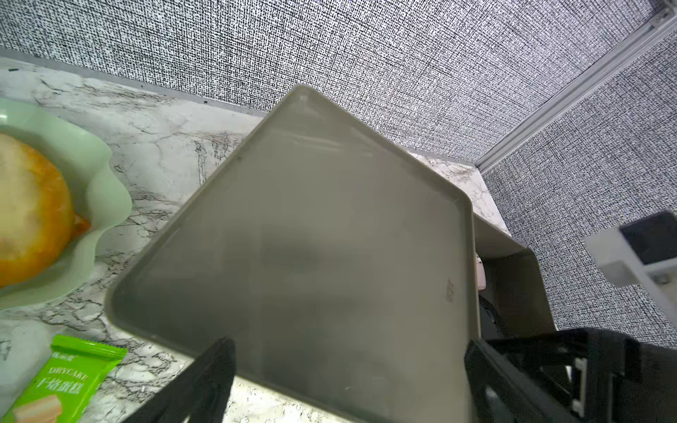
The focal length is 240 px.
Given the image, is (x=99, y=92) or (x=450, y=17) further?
(x=450, y=17)

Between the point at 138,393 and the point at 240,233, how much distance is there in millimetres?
226

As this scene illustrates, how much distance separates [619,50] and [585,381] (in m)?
0.78

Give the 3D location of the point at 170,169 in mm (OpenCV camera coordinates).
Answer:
(-241, -58, 331)

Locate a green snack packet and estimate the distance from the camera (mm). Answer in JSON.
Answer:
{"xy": [69, 377], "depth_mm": 201}

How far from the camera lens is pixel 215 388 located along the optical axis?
8.2cm

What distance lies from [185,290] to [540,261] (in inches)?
32.82

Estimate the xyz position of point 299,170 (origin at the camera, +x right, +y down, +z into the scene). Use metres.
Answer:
(-0.030, -0.028, 0.166)

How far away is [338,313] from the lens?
13.7cm

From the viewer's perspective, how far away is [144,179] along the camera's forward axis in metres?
0.31

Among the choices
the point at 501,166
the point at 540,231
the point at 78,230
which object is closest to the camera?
the point at 78,230

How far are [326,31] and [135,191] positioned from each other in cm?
37.0

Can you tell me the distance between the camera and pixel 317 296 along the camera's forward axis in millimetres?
136

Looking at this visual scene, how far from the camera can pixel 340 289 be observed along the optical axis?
5.64 inches

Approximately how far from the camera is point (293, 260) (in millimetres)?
138

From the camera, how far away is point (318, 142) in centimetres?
18.5

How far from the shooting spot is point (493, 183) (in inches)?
30.62

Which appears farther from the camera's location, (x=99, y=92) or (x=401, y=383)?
(x=99, y=92)
